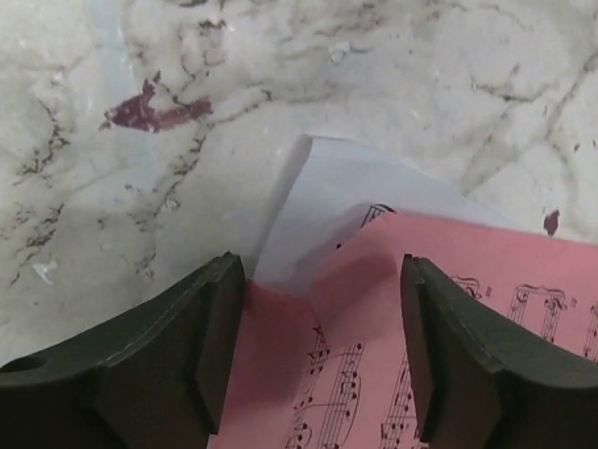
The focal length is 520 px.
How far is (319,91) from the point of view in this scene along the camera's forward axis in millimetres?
153

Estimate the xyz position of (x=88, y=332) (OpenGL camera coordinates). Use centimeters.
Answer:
(-3.6, -1.9, -9.4)

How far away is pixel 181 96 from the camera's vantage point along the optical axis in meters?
0.14

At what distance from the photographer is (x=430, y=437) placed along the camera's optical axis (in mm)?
109

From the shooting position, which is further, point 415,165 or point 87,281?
point 415,165

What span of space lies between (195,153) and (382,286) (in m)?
0.07

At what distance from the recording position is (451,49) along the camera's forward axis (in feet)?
0.53

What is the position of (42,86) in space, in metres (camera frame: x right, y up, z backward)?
(-0.064, 0.035, -0.132)

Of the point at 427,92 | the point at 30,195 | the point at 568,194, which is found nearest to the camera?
the point at 30,195

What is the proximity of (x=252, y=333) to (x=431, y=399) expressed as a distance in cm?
7.0

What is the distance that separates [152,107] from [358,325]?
9.4cm

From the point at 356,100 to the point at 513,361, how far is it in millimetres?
102

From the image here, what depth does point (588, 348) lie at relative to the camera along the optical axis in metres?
0.20

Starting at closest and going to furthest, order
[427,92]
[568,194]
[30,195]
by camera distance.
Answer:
[30,195]
[427,92]
[568,194]

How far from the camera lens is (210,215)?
0.15 meters

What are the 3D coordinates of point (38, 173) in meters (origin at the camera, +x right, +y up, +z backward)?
(-0.066, 0.013, -0.136)

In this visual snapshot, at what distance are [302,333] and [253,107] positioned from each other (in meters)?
0.07

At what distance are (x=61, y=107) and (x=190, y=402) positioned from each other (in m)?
0.08

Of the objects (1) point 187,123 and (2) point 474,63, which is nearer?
(1) point 187,123

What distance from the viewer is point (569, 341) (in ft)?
0.65

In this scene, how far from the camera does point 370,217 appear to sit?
16.6 cm

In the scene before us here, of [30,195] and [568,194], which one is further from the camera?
[568,194]

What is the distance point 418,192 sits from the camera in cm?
17.0
